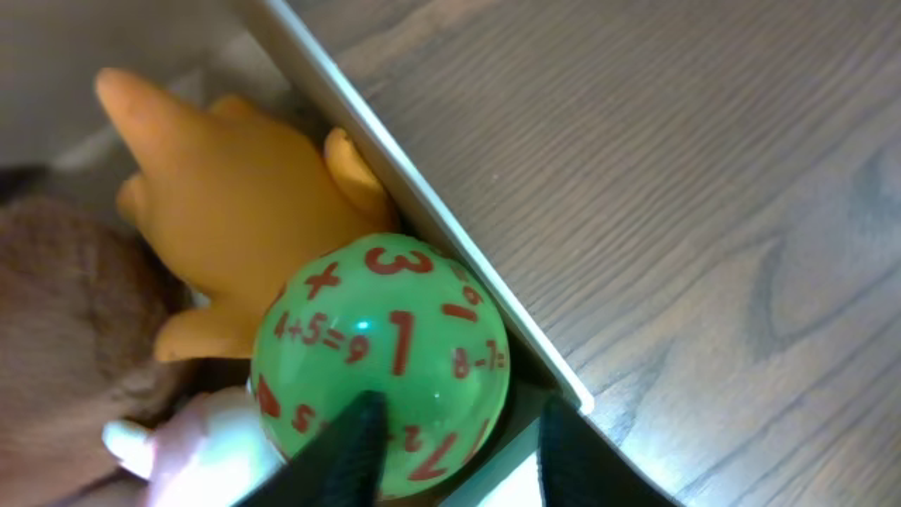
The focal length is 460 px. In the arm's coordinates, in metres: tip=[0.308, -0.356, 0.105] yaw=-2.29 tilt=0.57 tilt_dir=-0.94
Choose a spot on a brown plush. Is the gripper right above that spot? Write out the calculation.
Brown plush: at (89, 300)
Spot straight below the gripper: (449, 415)
Offset right in the image ≈ -0.095 m
Offset up in the image ≈ 0.022 m
Image right, in the arm's axes = (cos(yaw), sin(yaw)) = (cos(-2.29), sin(-2.29)) = (-0.659, -0.752)
Image up, in the arm's axes = (-sin(yaw), cos(yaw)) = (0.752, -0.659)
Move = offset right × image right + offset up × image up = -0.095 × (-0.659, -0.752) + 0.022 × (0.752, -0.659) = (0.079, 0.057) m
Target = tip + move = (0.308, -0.356) + (0.079, 0.057) = (0.387, -0.299) m
Length of the move = √(0.079² + 0.057²) = 0.097 m
Lined up (within 0.02 m)? 0.097 ≥ 0.02, so no
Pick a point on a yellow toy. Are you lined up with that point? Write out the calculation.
Yellow toy: at (242, 206)
Spot straight below the gripper: (449, 415)
Offset right in the image ≈ -0.057 m
Offset up in the image ≈ 0.051 m
Image right, in the arm's axes = (cos(yaw), sin(yaw)) = (cos(-2.29), sin(-2.29)) = (-0.659, -0.752)
Image up, in the arm's axes = (-sin(yaw), cos(yaw)) = (0.752, -0.659)
Move = offset right × image right + offset up × image up = -0.057 × (-0.659, -0.752) + 0.051 × (0.752, -0.659) = (0.076, 0.009) m
Target = tip + move = (0.308, -0.356) + (0.076, 0.009) = (0.384, -0.347) m
Length of the move = √(0.076² + 0.009²) = 0.077 m
Lined up (within 0.02 m)? 0.077 ≥ 0.02, so no
